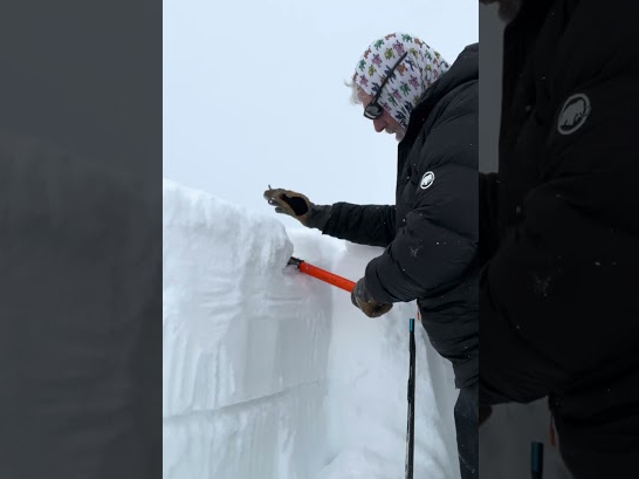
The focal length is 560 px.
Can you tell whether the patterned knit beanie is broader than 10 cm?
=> yes
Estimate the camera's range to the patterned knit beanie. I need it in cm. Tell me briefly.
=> Maybe 155 cm.
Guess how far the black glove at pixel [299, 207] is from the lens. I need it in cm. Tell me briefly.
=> The black glove at pixel [299, 207] sits about 207 cm away.
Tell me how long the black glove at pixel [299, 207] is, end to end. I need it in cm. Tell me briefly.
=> It measures roughly 26 cm.
